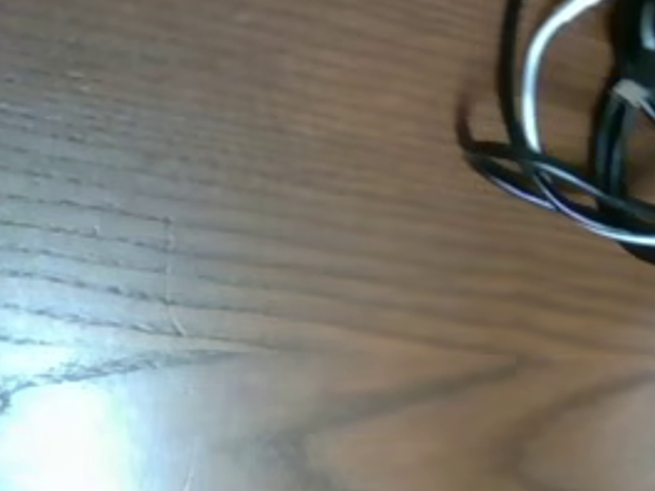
Depth estimate for the spot at pixel (524, 229), please. Answer in cm. No need to be exact.
27 centimeters

Say how far the spot at pixel (231, 479) is from the spot at pixel (388, 184). Answer in cm. No need to be exact.
11 centimeters

the depth at the spot at pixel (564, 236)? Answer in cm. No need to be exact.
28 centimeters

Find the distance between the spot at pixel (231, 479) and the camera. Answer in cm. No need to be exact.
27 centimeters

By what amount is the spot at pixel (638, 469) deeper than the spot at pixel (388, 184)? Answer in cm. No need to be exact.
10 centimeters

I need the actual distance from the spot at pixel (236, 251) to the spot at pixel (564, 236), not the on-screen one. Answer in cm. No need to be exact.
12 centimeters

How far into the scene is the spot at pixel (239, 440), counting from the camera? Answer in cm. No need to be exact.
27 centimeters

How far is it from the spot at pixel (239, 440) over to the spot at pixel (638, 469)? Answer in cm. No need to be exact.
19 centimeters

